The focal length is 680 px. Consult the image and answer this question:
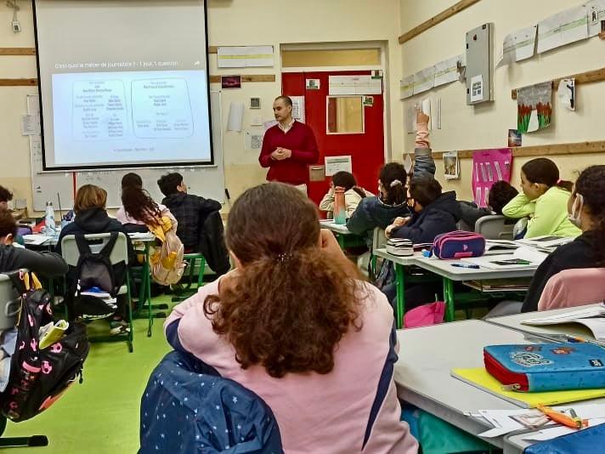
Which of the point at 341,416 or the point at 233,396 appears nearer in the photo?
the point at 233,396

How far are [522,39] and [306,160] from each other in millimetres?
2263

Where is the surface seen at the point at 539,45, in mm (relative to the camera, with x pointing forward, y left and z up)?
(4851, -1628, 1255)

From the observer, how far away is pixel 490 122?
18.2ft

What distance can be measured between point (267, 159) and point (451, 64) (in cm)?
188

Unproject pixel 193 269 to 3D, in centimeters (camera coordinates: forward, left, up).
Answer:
(628, 102, -40)

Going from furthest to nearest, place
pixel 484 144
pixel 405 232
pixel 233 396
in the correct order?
pixel 484 144, pixel 405 232, pixel 233 396

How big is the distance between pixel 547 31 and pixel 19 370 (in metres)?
4.03

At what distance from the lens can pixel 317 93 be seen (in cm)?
733

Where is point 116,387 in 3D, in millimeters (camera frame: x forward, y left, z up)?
(3519, 979, -846)

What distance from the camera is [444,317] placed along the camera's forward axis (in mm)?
3210

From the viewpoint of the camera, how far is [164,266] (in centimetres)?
467

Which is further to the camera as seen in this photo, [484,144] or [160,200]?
[160,200]

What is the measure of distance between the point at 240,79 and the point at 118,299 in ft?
10.5

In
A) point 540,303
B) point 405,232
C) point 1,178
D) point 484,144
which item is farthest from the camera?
point 1,178

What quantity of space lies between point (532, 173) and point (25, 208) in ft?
16.0

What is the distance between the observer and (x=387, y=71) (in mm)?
7441

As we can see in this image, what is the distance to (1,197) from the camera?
534 centimetres

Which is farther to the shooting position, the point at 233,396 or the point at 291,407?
the point at 291,407

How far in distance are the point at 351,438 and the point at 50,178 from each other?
6168mm

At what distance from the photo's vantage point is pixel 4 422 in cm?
278

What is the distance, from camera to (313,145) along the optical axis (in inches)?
259

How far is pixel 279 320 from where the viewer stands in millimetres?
1196
